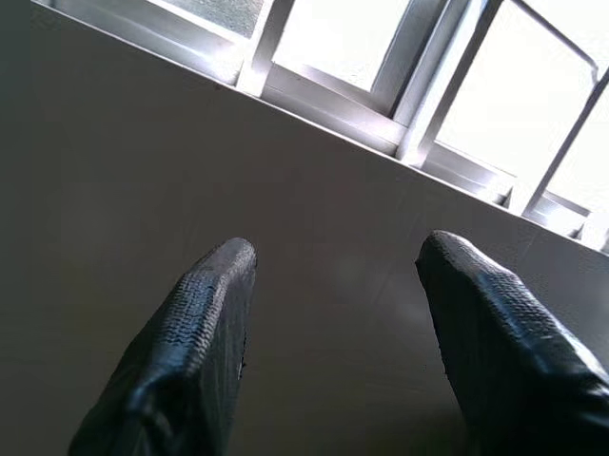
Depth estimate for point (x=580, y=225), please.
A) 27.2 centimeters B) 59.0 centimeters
B) 59.0 centimeters
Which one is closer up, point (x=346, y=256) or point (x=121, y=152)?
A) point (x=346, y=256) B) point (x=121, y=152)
B) point (x=121, y=152)
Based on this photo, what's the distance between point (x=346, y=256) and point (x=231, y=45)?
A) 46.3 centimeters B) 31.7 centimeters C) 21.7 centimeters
C) 21.7 centimeters
